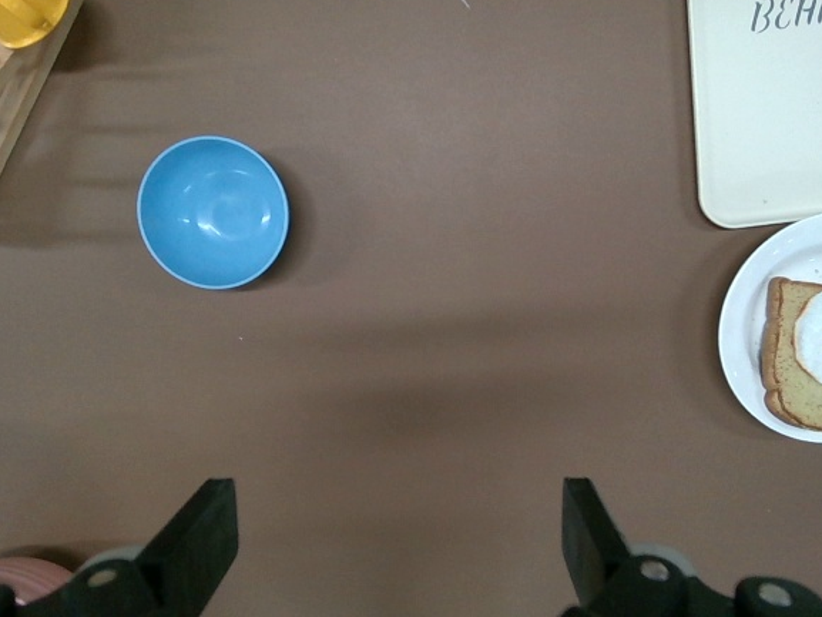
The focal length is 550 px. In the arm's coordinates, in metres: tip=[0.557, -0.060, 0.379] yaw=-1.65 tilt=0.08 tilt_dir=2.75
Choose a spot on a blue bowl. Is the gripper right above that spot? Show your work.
Blue bowl: pixel (211, 200)
Where the gripper would land: (434, 282)
Offset right in the picture ≈ -0.208 m
Offset up in the picture ≈ 0.086 m
Picture right, in the arm's axes = (cos(yaw), sin(yaw)) = (cos(-1.65), sin(-1.65)) = (-0.079, -0.997)
Picture up, in the arm's axes = (-sin(yaw), cos(yaw)) = (0.997, -0.079)
Move = offset right × picture right + offset up × picture up = -0.208 × (-0.079, -0.997) + 0.086 × (0.997, -0.079) = (0.102, 0.201) m
Goal = tip + move = (0.557, -0.060) + (0.102, 0.201) = (0.659, 0.141) m
Length of the move = √(0.102² + 0.201²) = 0.225 m
Lined up (within 0.02 m)? 0.225 ≥ 0.02, so no
